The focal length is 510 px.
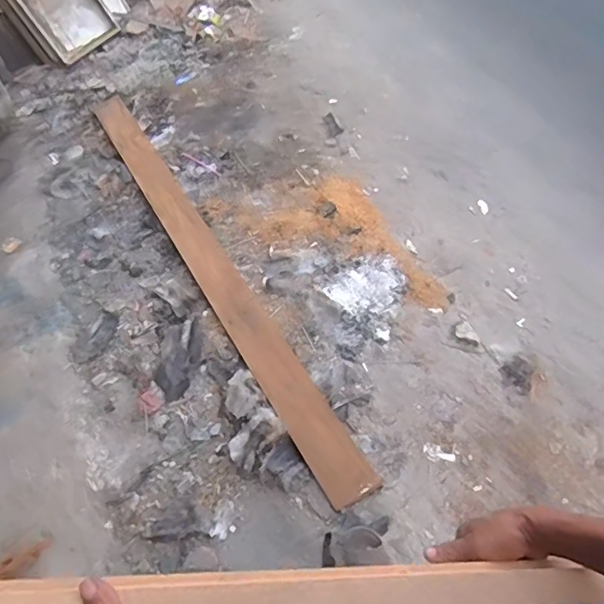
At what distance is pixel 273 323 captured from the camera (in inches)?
68.86

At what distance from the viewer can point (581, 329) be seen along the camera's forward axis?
5.478 feet

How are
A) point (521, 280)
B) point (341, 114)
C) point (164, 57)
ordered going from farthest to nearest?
point (164, 57)
point (341, 114)
point (521, 280)

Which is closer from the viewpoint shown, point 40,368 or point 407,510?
point 407,510

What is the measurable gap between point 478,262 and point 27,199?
5.968 ft

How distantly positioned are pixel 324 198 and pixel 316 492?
1.14 meters

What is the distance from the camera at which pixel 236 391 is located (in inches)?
62.52

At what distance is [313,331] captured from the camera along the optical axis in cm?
174.6

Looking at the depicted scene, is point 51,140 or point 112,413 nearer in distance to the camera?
point 112,413

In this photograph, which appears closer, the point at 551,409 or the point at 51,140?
the point at 551,409

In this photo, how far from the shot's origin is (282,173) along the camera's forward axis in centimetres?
215.9

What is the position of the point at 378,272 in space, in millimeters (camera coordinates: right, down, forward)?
(278, -107, 1847)

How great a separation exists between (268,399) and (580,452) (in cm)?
90.0

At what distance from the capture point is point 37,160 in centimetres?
226.4

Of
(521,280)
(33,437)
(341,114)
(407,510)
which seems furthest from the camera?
(341,114)

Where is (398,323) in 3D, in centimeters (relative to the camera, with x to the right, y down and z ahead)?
(32.9, 7.2, 173.7)

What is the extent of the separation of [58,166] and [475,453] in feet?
6.68

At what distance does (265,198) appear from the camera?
210.5 centimetres

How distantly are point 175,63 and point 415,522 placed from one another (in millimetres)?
2326

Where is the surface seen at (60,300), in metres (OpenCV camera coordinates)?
(-0.889, -0.005, 1.877)

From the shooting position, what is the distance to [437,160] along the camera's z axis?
210.1 centimetres

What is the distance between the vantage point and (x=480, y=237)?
1893mm

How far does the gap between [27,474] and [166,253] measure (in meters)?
0.90
